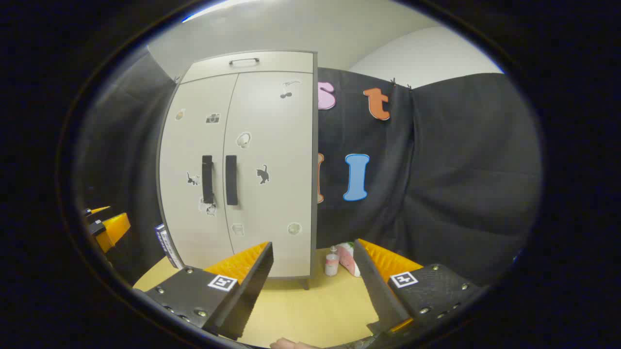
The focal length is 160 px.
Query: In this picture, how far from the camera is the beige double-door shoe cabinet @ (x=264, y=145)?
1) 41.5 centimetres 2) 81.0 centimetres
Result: 1) 41.5 centimetres
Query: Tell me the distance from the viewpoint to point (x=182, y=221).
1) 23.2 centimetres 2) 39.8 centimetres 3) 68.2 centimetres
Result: 2) 39.8 centimetres
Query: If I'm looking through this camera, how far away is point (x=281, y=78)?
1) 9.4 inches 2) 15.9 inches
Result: 2) 15.9 inches
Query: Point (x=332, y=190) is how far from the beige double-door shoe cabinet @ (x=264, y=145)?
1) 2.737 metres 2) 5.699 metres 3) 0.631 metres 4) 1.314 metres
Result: 3) 0.631 metres
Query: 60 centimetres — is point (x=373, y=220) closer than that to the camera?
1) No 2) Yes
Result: 1) No
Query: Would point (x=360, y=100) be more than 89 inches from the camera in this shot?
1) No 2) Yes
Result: 1) No
